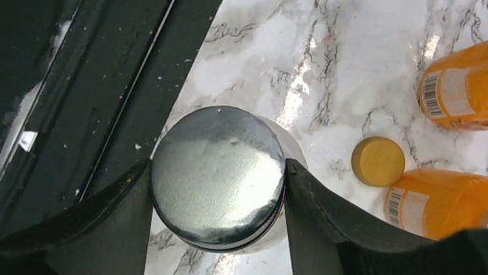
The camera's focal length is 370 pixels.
Measuring horizontal pixel position from the image's left edge, is the silver-grey round lid farther from that edge than the orange bottle at (477,88)?
1: no 2: yes
Answer: 1
Which way would a fan aimed from the orange bottle at (477,88) at the silver-grey round lid push the air, right or left as seen by the camera?
1: right 2: left
Answer: 2
Making a collage where they overlap and the real depth order is kept, which of the orange bottle at (477,88) or the silver-grey round lid goes behind?
1: the orange bottle 2: the silver-grey round lid
Answer: 1
